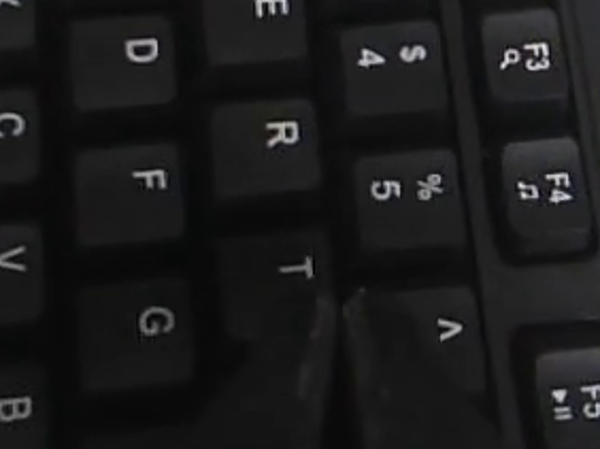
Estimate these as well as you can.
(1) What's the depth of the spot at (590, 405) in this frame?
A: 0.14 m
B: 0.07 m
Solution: A: 0.14 m
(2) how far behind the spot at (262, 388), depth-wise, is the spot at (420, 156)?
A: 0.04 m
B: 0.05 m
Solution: B: 0.05 m
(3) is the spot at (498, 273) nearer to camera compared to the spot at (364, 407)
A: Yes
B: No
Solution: B: No
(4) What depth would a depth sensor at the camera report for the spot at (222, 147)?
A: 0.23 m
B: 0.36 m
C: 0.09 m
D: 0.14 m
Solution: D: 0.14 m
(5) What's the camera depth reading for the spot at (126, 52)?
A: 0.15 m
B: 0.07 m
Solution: A: 0.15 m
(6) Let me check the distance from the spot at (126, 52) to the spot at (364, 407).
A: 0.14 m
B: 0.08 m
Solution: B: 0.08 m
